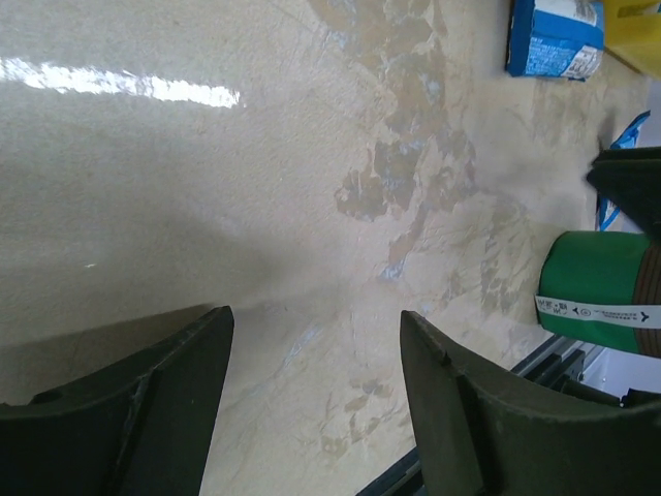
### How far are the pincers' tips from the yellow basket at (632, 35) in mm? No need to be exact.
382 mm.

